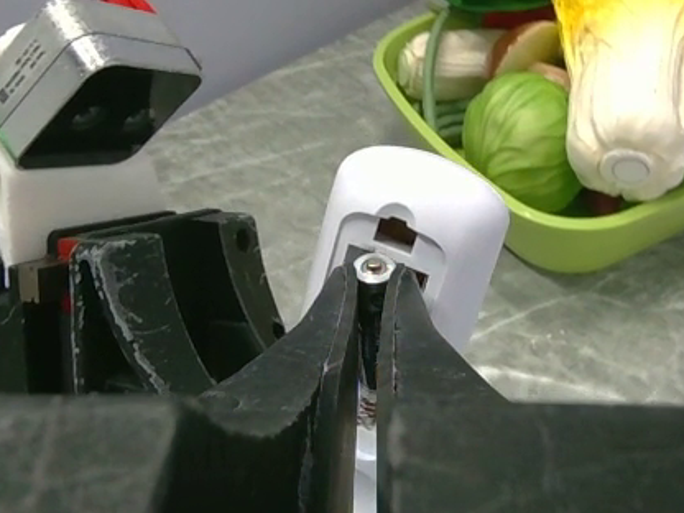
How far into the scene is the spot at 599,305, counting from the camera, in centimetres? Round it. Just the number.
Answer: 42
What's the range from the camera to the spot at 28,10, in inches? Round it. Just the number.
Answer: 21
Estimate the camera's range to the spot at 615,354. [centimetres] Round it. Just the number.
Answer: 40
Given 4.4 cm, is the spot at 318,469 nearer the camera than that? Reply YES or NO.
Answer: NO
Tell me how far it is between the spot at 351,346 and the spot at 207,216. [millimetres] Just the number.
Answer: 118
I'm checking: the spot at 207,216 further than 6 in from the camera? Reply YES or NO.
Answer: YES
